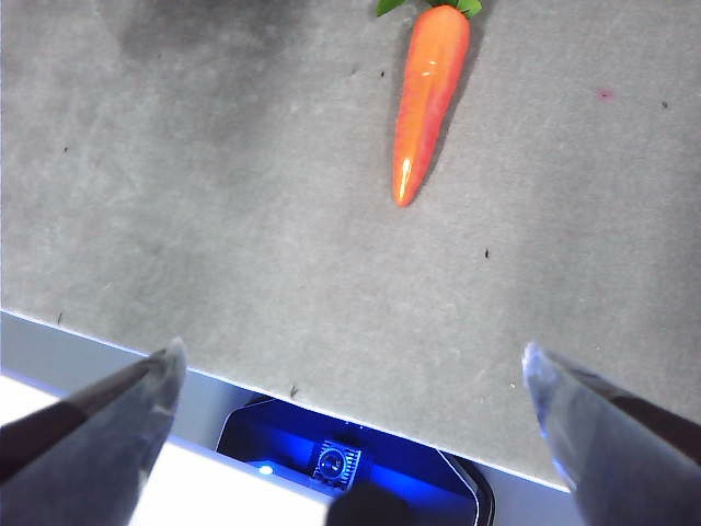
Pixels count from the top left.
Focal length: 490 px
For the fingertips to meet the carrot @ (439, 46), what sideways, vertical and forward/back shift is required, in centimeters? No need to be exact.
right: 6 centimeters; up: 9 centimeters; forward: 25 centimeters
